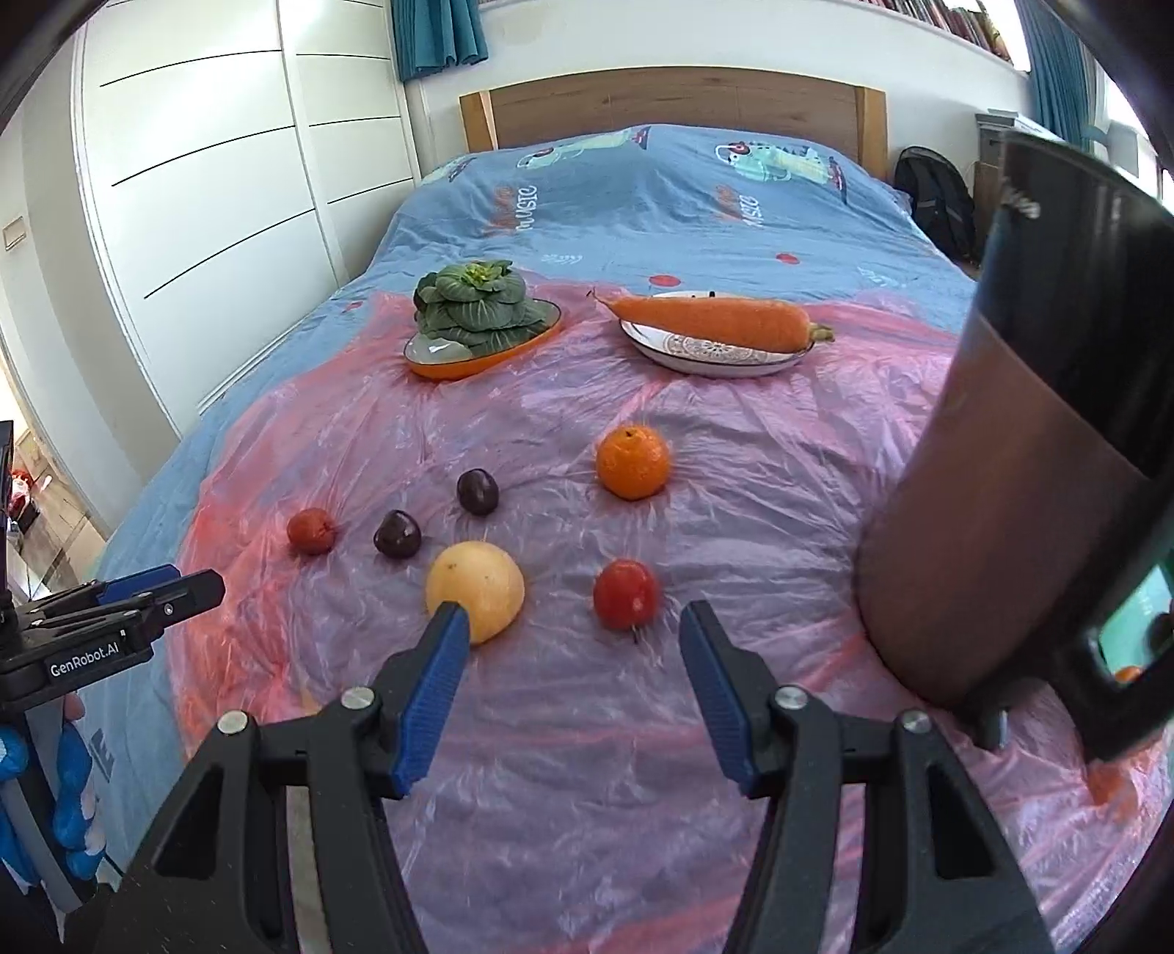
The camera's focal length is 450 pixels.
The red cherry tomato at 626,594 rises 0.020 metres from the bed.
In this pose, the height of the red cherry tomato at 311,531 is 0.019 metres.
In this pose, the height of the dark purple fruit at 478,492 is 0.017 metres.
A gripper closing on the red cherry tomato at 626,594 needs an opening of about 0.031 metres.
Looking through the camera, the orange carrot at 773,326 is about 0.347 metres away.
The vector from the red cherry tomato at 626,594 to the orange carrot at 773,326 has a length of 0.283 metres.
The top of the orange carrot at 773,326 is 0.038 metres above the bed.
